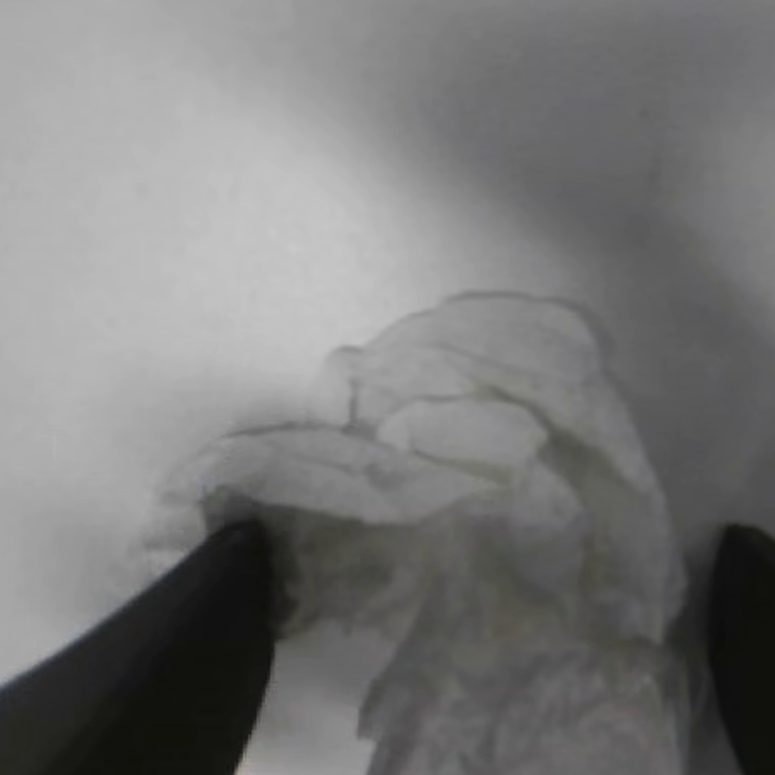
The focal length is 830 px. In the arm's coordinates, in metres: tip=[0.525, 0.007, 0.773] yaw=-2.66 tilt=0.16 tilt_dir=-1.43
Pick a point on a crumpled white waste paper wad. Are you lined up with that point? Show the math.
Crumpled white waste paper wad: pixel (478, 435)
Going straight down, the gripper lands at: (485, 586)
Gap right in the image ~ -0.002 m
Gap up in the image ~ 0.026 m
Image right, in the arm's axes = (cos(yaw), sin(yaw)) = (cos(-2.66), sin(-2.66)) = (-0.886, -0.463)
Image up, in the arm's axes = (-sin(yaw), cos(yaw)) = (0.463, -0.886)
Move = gap right * image right + gap up * image up = -0.002 * (-0.886, -0.463) + 0.026 * (0.463, -0.886) = (0.014, -0.022) m
Target = tip + move = (0.525, 0.007) + (0.014, -0.022) = (0.539, -0.015) m
Distance to move = sqrt(0.014**2 + (-0.022)**2) = 0.026 m
Lined up (within 0.02 m)? 0.026 >= 0.02, so no
